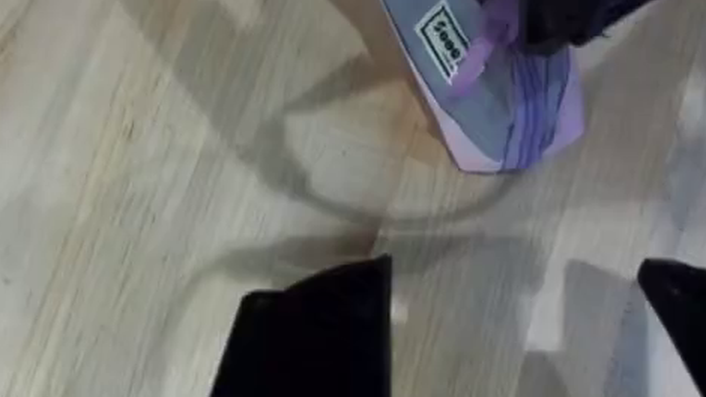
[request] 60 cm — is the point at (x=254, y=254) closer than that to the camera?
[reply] yes
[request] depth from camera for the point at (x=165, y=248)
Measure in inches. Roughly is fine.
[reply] It's roughly 12 in from the lens.
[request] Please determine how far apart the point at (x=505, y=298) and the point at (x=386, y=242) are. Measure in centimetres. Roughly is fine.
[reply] Just about 7 cm.
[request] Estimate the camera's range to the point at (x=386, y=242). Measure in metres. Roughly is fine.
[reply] 0.29 m.
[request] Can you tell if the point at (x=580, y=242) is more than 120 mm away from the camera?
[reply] yes
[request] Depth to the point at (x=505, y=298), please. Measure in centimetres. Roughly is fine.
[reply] Around 28 cm.
